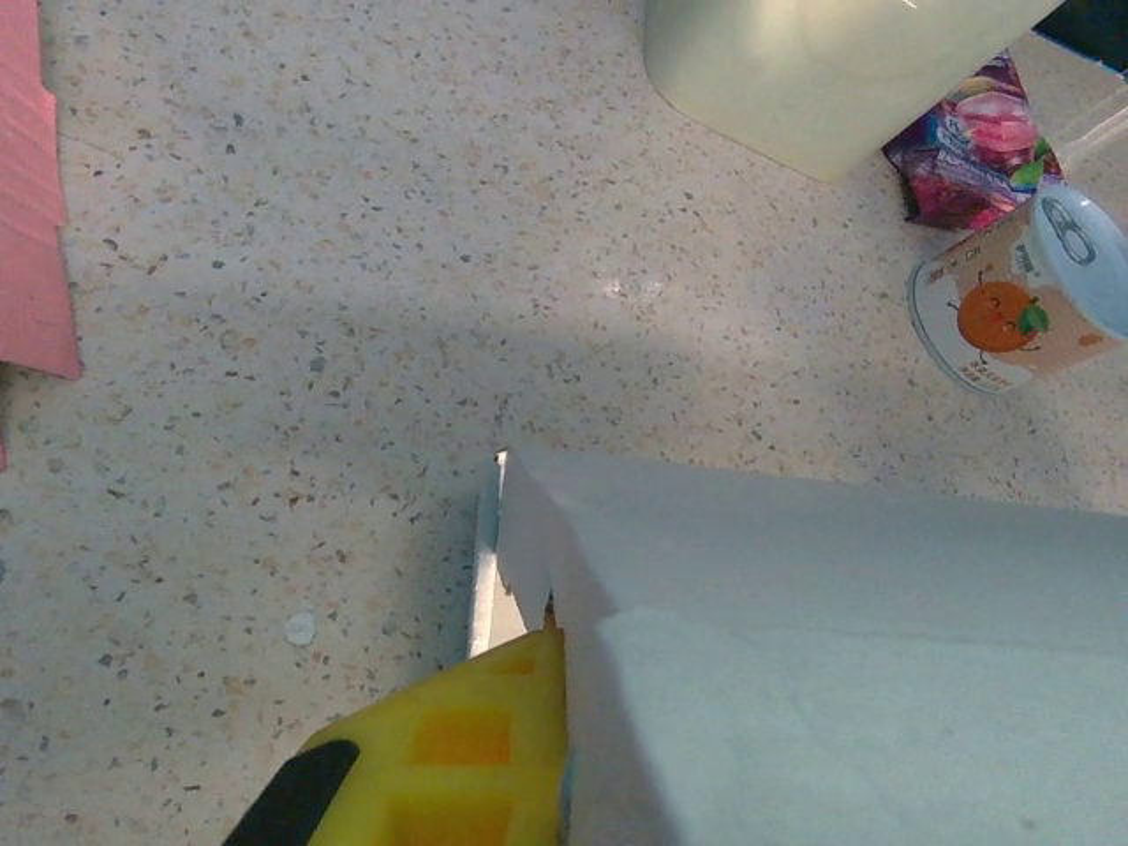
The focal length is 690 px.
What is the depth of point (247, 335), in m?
0.19
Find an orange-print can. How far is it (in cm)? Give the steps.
Pixel: (1024, 300)
Opposite edges: (986, 229), (1071, 363)
Size in pixels = √((1071 - 986)² + (363 - 229)²) = 159 px
Physical size ≈ 6.8 cm
Distance = focal length × physical size / size in pixels = 690 × 6.8 / 159 = 29.5 cm
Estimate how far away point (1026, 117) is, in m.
0.37
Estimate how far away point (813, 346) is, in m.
0.28
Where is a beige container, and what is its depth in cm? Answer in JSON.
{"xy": [813, 83], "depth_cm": 28.0}
